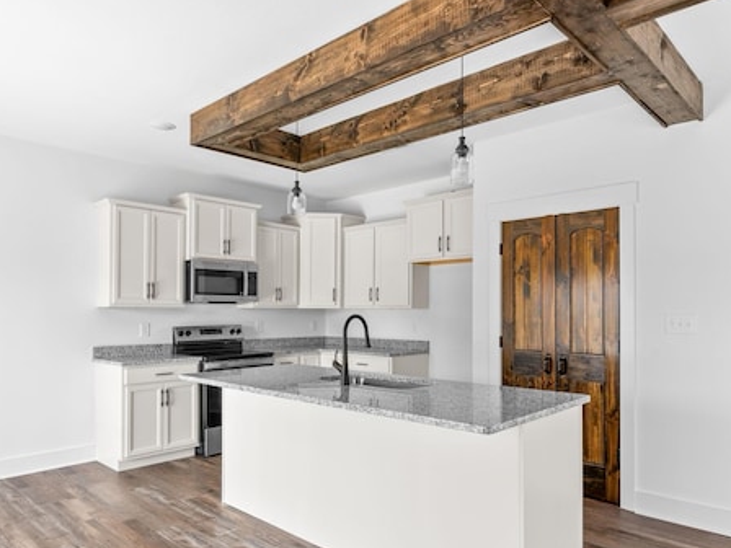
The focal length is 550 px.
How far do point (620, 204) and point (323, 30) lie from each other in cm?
217

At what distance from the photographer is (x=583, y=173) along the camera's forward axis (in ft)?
12.2

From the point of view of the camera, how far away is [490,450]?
2154 millimetres

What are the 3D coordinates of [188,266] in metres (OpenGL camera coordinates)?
(-1.60, 0.06, -5.05)

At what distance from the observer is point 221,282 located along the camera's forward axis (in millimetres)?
5196

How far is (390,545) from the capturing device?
251 cm

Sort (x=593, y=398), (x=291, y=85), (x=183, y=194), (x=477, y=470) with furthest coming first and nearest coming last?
(x=183, y=194) → (x=593, y=398) → (x=291, y=85) → (x=477, y=470)

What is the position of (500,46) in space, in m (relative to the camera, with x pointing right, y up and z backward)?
(0.69, 1.15, -2.82)

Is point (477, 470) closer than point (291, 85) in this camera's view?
Yes

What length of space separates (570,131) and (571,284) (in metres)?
1.06

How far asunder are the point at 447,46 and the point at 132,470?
3944mm

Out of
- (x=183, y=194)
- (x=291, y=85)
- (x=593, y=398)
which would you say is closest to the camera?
(x=291, y=85)

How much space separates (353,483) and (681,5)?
2.45 metres

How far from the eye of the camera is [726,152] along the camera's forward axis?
315cm

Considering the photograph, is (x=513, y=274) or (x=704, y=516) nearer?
(x=704, y=516)

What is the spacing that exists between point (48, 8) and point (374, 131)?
1.89 m

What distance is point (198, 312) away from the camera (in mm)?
5477

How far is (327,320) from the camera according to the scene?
264 inches

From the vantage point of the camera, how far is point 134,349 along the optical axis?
5.00m

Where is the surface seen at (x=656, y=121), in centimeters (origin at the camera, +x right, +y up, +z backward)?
(180, 94, -337)

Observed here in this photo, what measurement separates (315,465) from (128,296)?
2.65 metres

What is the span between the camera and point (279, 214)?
635cm

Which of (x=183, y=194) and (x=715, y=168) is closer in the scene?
(x=715, y=168)
